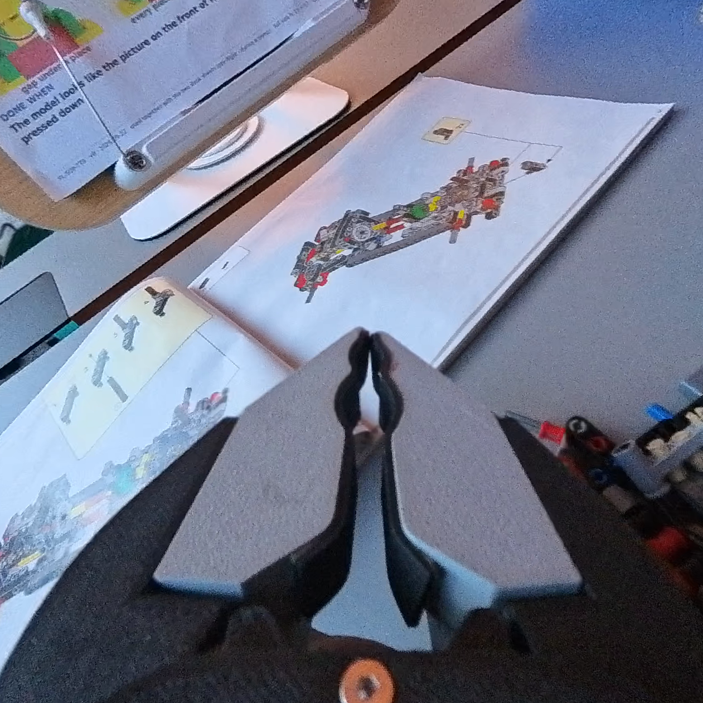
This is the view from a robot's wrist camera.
1. Length of the straight line joining pixel (387, 449) and pixel (343, 659)? Measure in cm.
4.2 centimetres
2. Is pixel (563, 6) or pixel (265, 293) the nearer one?
pixel (265, 293)
3. How far away does pixel (387, 449) sit from the point where this was shot? Measure in cm.
8.9 centimetres
